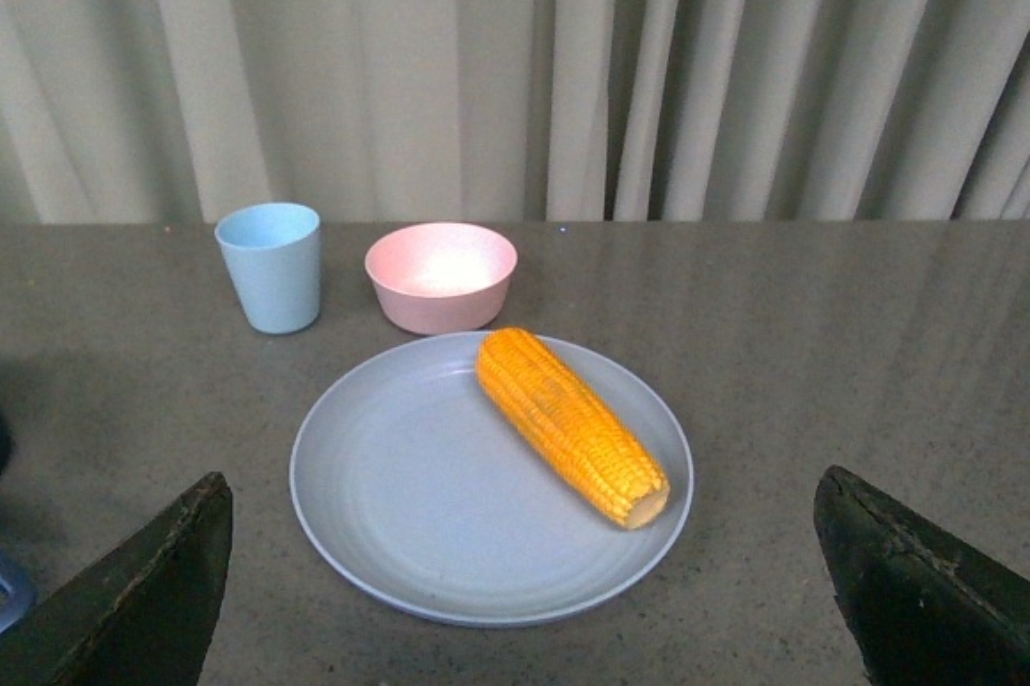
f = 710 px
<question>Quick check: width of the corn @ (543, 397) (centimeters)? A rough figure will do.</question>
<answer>It measures about 5 cm.</answer>
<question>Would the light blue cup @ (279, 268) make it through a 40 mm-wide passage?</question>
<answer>no</answer>
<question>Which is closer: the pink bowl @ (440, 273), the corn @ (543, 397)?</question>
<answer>That would be the corn.</answer>
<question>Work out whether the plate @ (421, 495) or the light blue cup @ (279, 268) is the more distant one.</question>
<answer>It's the light blue cup.</answer>
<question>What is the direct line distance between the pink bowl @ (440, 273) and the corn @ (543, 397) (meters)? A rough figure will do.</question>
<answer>0.23 m</answer>
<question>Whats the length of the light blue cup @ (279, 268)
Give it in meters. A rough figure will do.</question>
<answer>0.10 m, roughly.</answer>
